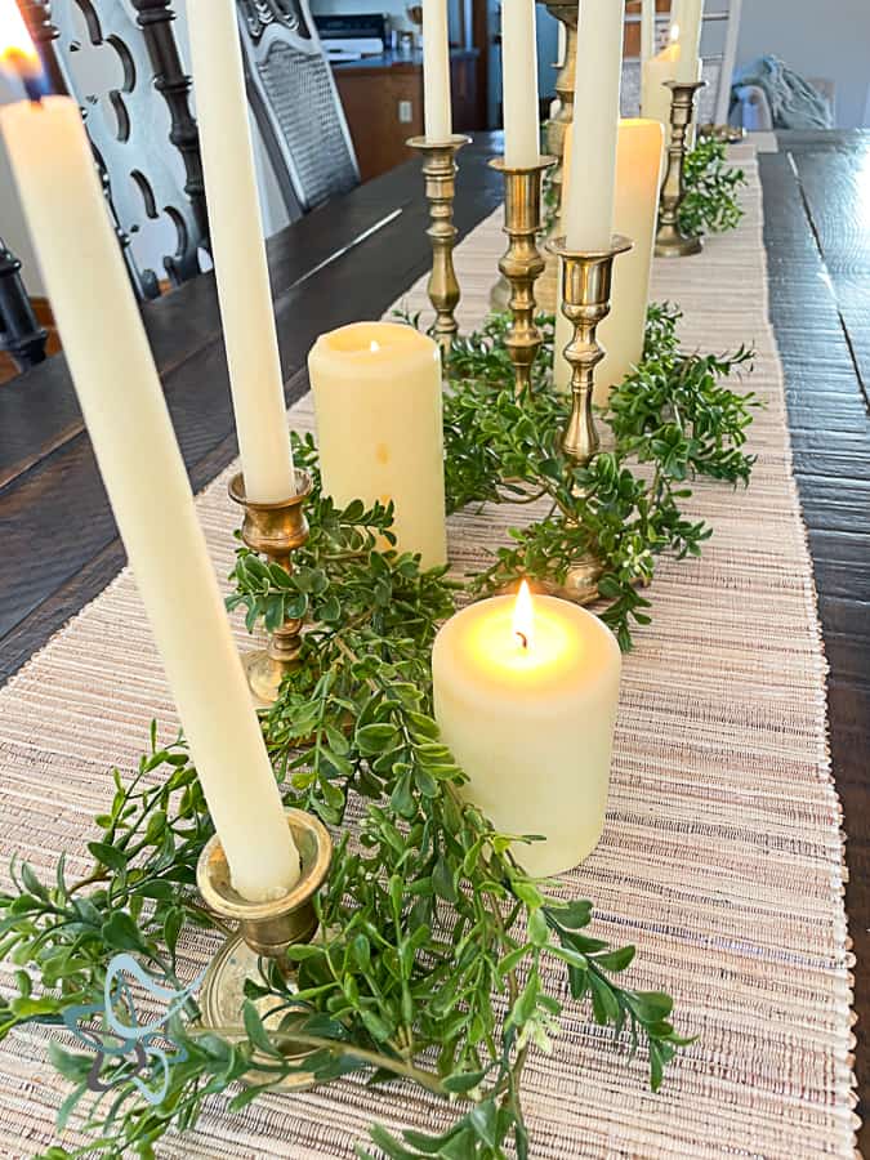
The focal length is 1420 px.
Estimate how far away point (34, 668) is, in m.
0.692
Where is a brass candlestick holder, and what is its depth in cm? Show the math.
Position in the image: (583, 374)
Endpoints: (578, 603), (588, 253)
Span in the image = sqrt((588 - 578)^2 + (603 - 253)^2) = 350 px
Actual span: about 16.6 cm
Depth = focal length * actual span / span in the image = 1420 * 16.6 / 350 = 67.3 cm
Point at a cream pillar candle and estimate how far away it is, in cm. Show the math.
Position in the image: (532, 721)
Endpoints: (507, 597), (561, 870)
Span in the image = sqrt((561 - 507)^2 + (870 - 597)^2) = 278 px
Actual span: about 10.7 cm
Depth = focal length * actual span / span in the image = 1420 * 10.7 / 278 = 54.7 cm
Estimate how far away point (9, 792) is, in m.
0.620
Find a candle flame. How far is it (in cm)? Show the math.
Position in the image: (523, 618)
Endpoints: (523, 580), (525, 651)
Span in the image = sqrt((525 - 523)^2 + (651 - 580)^2) = 71 px
Actual span: about 2.8 cm
Depth = focal length * actual span / span in the image = 1420 * 2.8 / 71 = 56.0 cm
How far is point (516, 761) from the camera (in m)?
0.536
